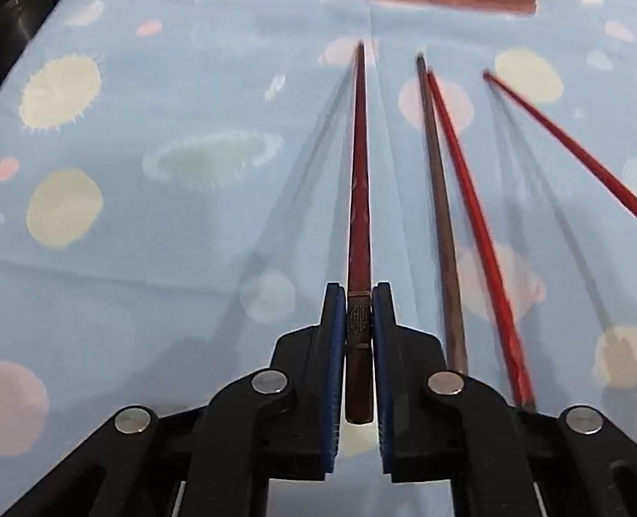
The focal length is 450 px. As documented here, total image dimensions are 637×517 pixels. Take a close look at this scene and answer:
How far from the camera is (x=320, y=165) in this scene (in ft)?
0.745

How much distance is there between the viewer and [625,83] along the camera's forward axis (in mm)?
267

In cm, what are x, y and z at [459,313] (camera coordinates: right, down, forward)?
(6.3, 2.6, 19.6)

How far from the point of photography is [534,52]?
273mm

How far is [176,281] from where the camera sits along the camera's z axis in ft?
0.654

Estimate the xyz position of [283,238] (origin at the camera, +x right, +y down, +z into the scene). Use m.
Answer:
(-0.016, -0.009, 0.210)

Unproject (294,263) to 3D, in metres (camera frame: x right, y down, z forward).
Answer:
(-0.011, 0.002, 0.206)

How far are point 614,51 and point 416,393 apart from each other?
0.360 m

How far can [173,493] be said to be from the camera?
69 millimetres

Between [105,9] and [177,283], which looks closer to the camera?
[177,283]

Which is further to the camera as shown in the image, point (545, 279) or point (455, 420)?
point (545, 279)

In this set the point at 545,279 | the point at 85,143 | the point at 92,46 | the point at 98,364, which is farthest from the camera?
the point at 92,46

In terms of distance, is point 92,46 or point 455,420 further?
point 92,46

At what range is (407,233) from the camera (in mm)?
213

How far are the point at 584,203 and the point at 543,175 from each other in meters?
0.031

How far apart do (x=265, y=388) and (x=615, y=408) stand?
0.189 meters

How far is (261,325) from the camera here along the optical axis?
194mm

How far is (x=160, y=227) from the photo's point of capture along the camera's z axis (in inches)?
8.23

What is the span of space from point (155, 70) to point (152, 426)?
0.801 ft

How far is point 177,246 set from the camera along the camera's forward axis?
206 millimetres

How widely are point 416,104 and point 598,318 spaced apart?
6.28 inches

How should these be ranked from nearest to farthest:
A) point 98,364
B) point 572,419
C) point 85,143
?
point 572,419 → point 98,364 → point 85,143

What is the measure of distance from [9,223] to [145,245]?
8.8cm
